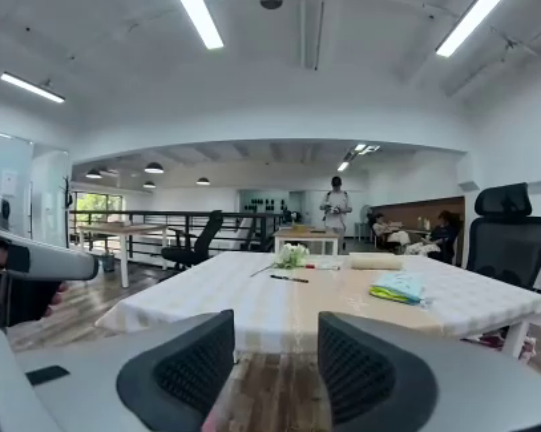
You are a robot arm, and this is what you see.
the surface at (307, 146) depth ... 5.43 m
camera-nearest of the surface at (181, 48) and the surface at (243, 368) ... the surface at (243, 368)
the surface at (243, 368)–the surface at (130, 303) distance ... 1.14 m
